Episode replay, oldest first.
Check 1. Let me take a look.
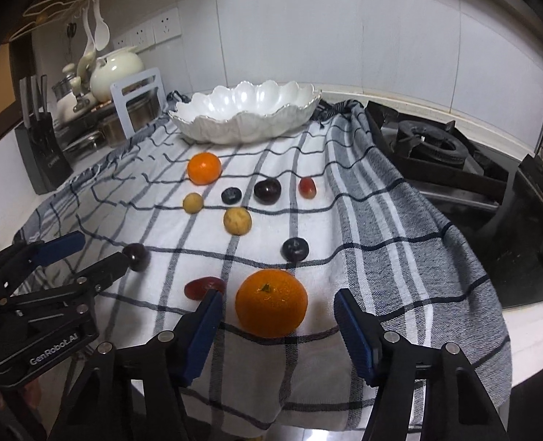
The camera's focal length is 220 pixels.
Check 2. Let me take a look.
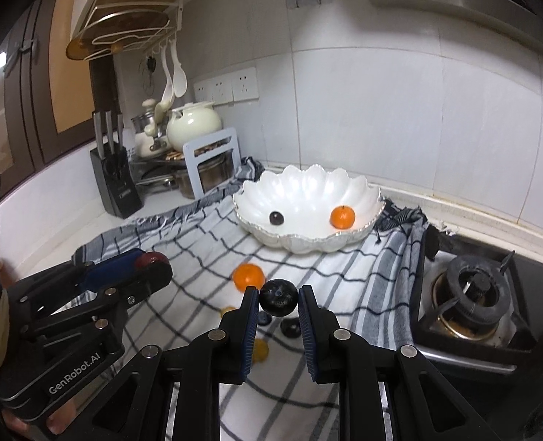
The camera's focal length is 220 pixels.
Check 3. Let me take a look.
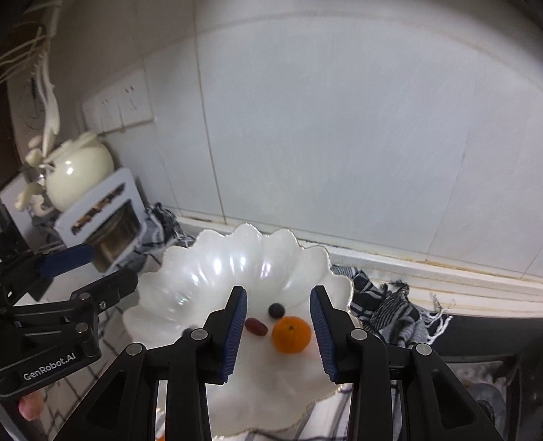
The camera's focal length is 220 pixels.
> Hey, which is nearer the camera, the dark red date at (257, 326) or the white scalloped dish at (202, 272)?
dark red date
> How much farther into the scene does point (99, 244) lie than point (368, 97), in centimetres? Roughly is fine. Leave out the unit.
13
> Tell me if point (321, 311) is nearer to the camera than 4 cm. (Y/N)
N.
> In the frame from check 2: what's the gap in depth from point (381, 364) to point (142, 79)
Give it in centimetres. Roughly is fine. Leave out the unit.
51
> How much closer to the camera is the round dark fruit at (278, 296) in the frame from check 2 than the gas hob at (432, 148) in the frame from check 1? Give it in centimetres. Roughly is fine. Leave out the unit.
11
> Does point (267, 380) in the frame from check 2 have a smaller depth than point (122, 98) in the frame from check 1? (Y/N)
Y.
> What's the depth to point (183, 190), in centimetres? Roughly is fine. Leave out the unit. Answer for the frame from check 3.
38
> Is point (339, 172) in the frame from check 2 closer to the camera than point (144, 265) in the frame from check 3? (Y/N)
N.
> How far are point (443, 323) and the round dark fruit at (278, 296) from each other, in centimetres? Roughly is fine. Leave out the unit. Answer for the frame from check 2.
25
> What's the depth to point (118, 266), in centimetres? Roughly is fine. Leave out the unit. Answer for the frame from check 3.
34
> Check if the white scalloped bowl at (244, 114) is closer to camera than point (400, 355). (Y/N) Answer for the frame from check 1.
N.
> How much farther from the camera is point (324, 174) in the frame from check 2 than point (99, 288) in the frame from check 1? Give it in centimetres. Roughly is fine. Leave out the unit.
40
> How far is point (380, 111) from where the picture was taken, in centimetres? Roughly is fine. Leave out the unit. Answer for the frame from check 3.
20
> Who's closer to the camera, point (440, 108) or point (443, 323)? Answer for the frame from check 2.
point (443, 323)
